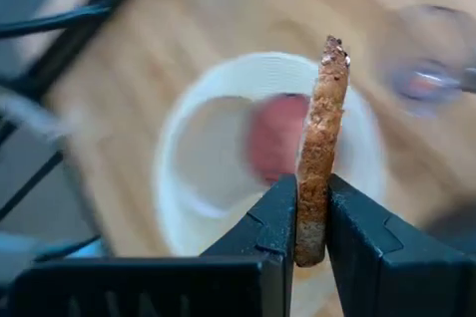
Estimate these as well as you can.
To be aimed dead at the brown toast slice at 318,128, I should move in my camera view up.
